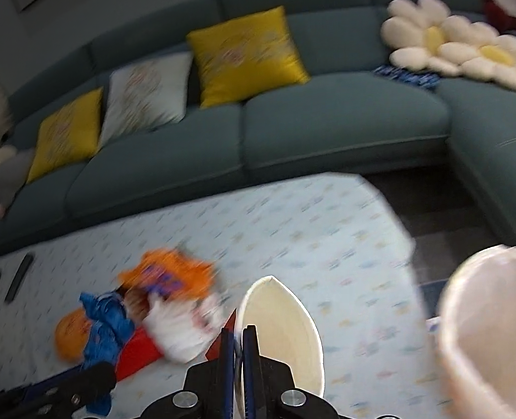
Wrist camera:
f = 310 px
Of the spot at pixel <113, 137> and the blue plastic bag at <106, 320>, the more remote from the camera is the spot at pixel <113, 137>.
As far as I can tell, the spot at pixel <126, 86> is 122.9 cm from the camera.
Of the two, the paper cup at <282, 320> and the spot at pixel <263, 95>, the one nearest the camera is the paper cup at <282, 320>.
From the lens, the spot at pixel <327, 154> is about 93.2 cm away.
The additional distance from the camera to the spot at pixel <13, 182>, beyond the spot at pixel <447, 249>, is 27.2 cm.
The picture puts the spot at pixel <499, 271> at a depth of 33.5 cm.
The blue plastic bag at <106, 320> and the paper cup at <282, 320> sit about 11.1 cm from each other.
